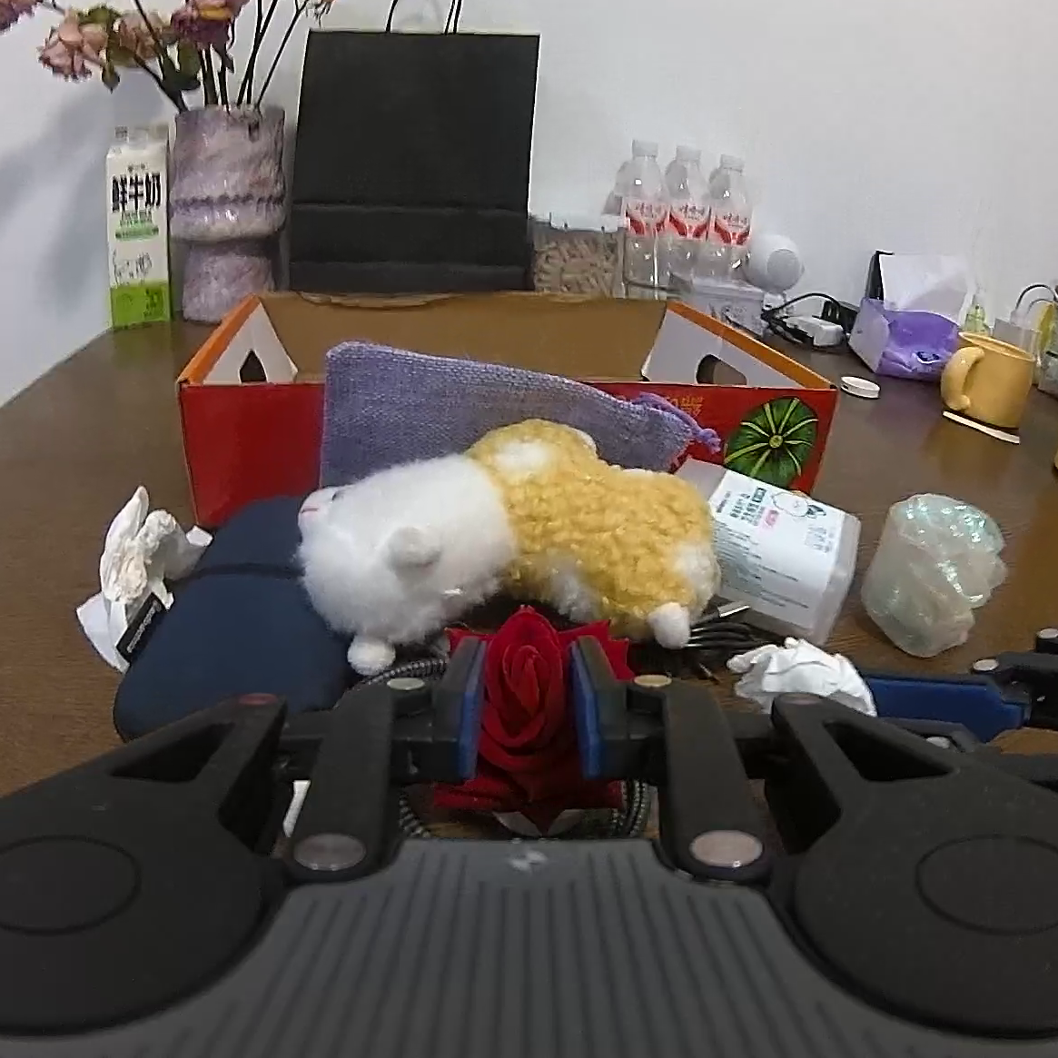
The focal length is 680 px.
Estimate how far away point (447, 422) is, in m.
0.250
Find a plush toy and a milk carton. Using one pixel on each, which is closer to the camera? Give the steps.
Plush toy: pixel (528, 515), depth ≈ 21.7 cm
Milk carton: pixel (139, 151), depth ≈ 59.0 cm
Depths: 21.7 < 59.0
Answer: plush toy
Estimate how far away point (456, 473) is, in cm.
22.0
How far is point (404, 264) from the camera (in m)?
0.691
